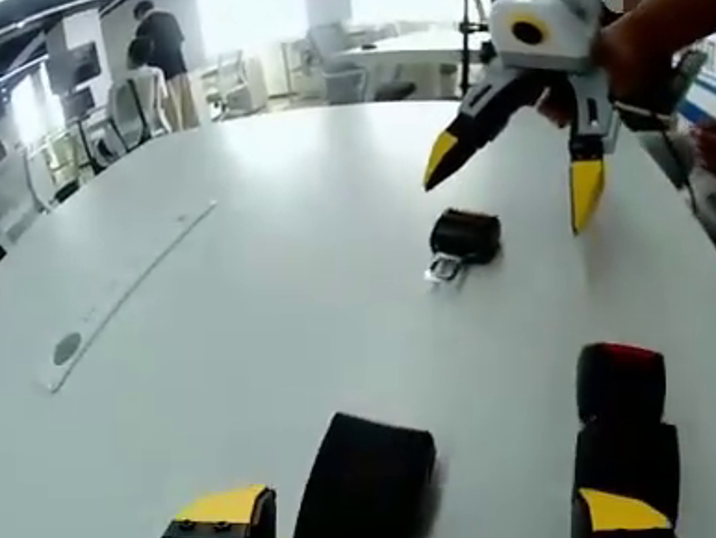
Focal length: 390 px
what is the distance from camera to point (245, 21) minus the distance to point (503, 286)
3582mm

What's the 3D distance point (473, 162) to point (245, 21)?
4669mm

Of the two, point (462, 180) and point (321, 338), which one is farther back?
Point (462, 180)

